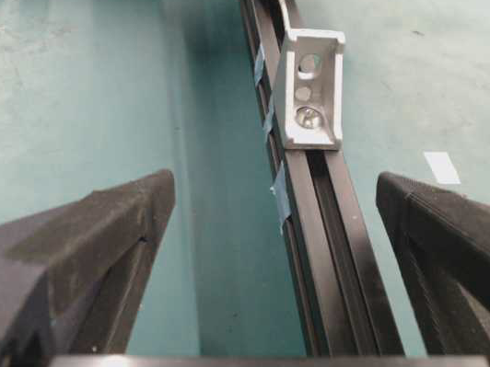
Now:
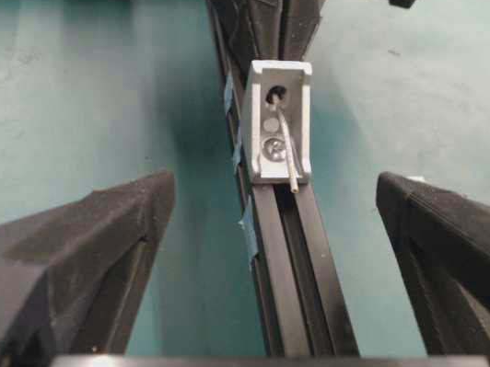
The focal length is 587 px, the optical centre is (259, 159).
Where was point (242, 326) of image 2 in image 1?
[272, 288]
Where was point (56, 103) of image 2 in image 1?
[89, 74]
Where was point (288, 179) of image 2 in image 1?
[320, 146]
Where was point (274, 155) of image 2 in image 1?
[306, 123]
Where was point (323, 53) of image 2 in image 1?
[348, 32]
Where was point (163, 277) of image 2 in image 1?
[195, 239]
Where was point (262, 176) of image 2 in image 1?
[295, 141]
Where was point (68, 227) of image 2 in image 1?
on the gripper
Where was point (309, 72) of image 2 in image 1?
[343, 41]
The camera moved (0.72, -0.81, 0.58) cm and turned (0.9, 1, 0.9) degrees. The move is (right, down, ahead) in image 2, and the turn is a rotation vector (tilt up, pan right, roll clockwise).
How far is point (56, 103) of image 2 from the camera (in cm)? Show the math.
In image 1: (89, 74)
Lens distortion: small
Without the rotation = (89, 74) rotated by (-0.9, -1, -0.9) degrees = (77, 86)
Disparity in x = 77 - 56 = 21 px
Pixels from centre = 77 - 259 = -182 px
Depth = (focal length · move right - pixels from centre · move ahead) / disparity = (587 · 0.72 - (-182) · 0.58) / 21 = (422.64 - (-105.56)) / 21 = 528.2 / 21 = 25.2 cm
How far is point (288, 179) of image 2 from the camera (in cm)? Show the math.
In image 1: (320, 146)
Lens distortion: small
Without the rotation = (320, 146) rotated by (-0.9, -1, -0.9) degrees = (310, 154)
Disparity in y = 154 - 179 = -25 px
Pixels from centre = 154 - 159 = -5 px
Depth = (focal length · move down - pixels from centre · move ahead) / disparity = (587 · (-0.81) - (-5) · 0.58) / (-25) = (-475.47 - (-2.9)) / (-25) = -472.57 / (-25) = 18.9 cm
